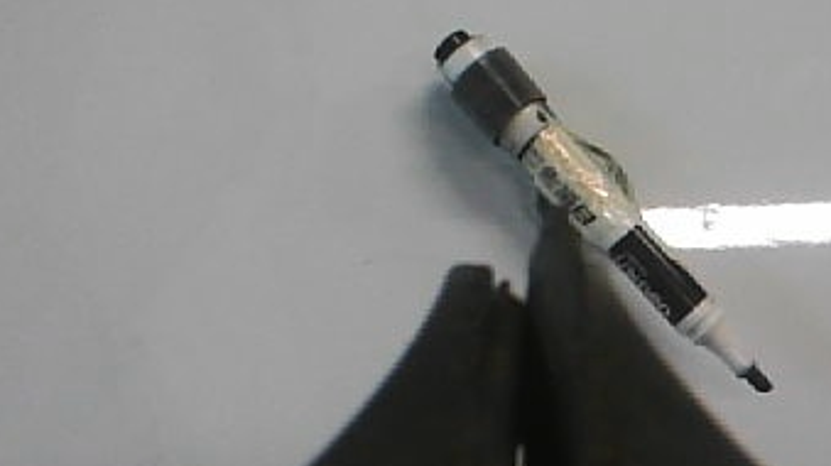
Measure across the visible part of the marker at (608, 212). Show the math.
Actual span ≈ 1.8 cm
Opposite edges: (584, 236), (628, 194)
Span in pixels = sqrt((628 - 584)^2 + (236 - 194)^2) = 61 px
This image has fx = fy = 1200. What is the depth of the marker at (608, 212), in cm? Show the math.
Distance from the camera = focal length * actual span / span in pixels = 1200 * 1.8 / 61 = 35.4 cm
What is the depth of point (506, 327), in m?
0.117
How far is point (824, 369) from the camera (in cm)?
36.2
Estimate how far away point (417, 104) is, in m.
0.378
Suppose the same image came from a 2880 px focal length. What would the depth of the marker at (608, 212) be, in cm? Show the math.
Distance from the camera = focal length * actual span / span in pixels = 2880 * 1.8 / 61 = 85.0 cm
